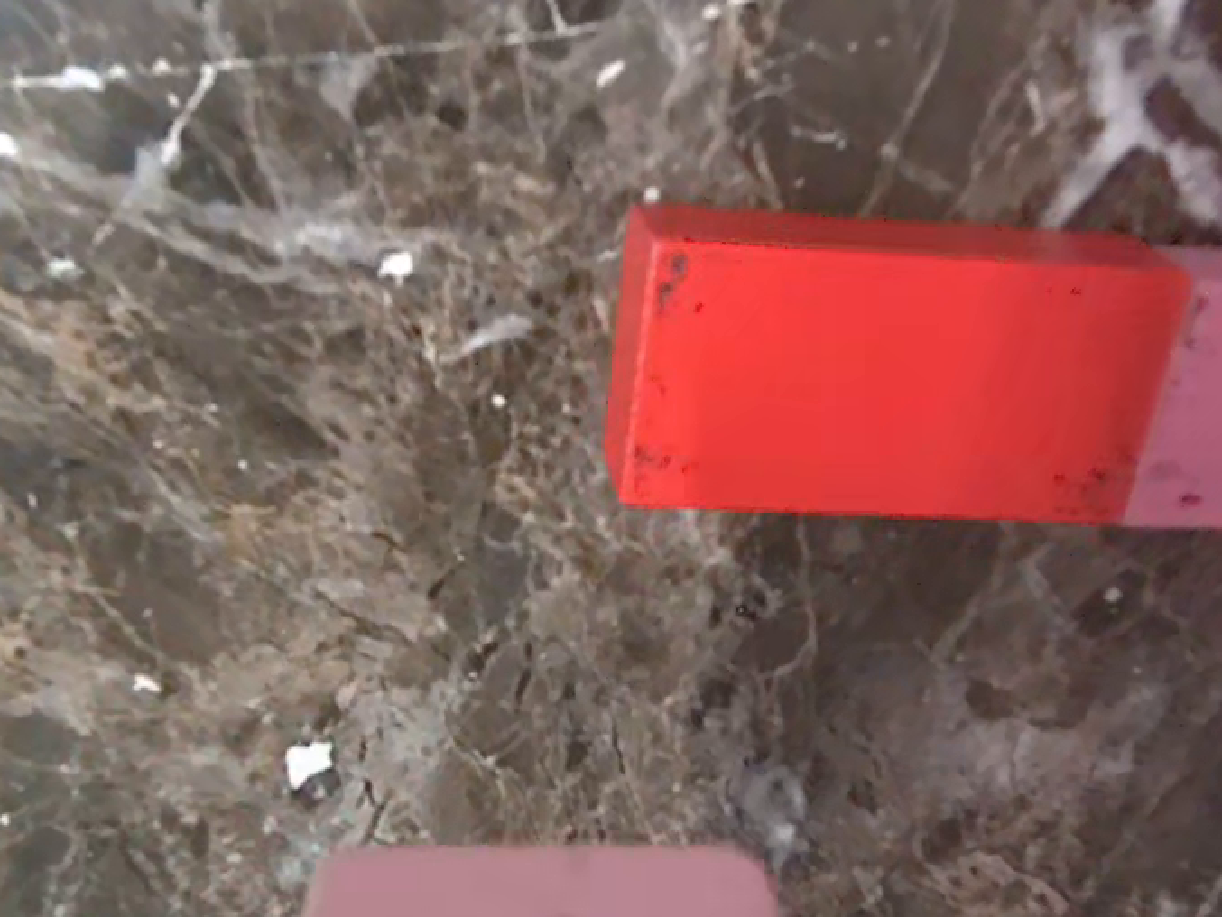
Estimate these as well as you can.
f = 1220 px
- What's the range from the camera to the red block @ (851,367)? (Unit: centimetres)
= 13.4
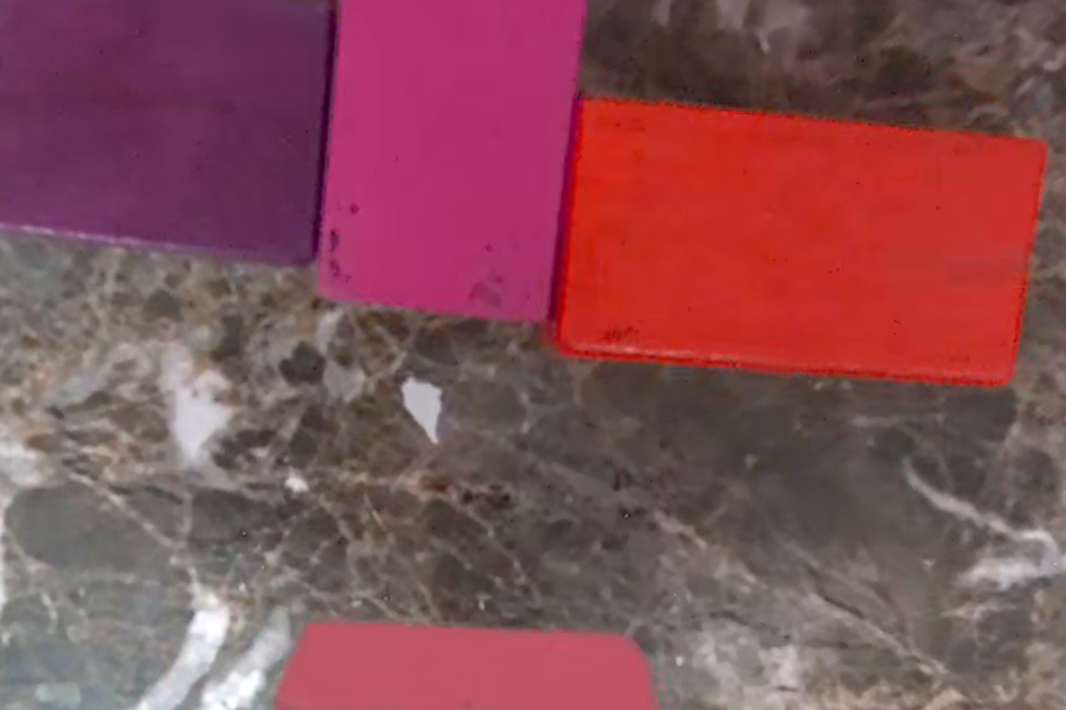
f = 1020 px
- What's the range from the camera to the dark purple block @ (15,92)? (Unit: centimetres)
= 11.6
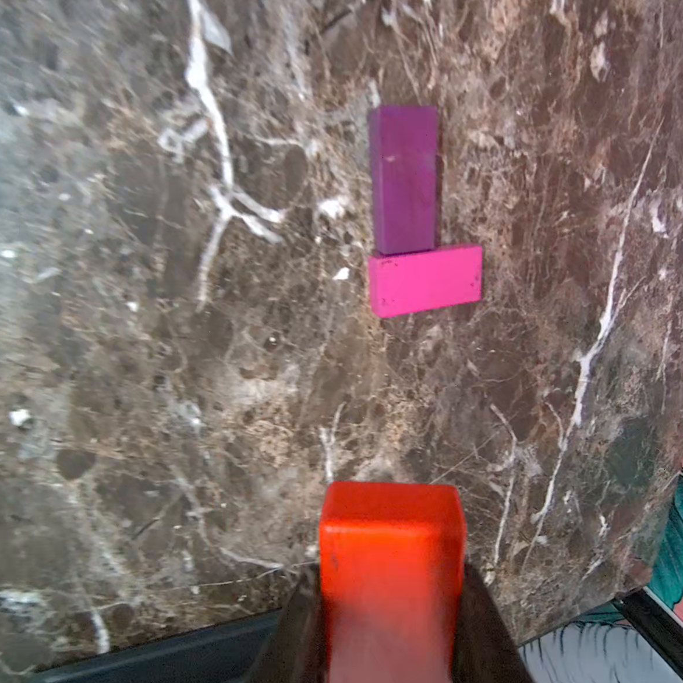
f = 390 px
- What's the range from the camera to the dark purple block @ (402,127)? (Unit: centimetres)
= 17.7
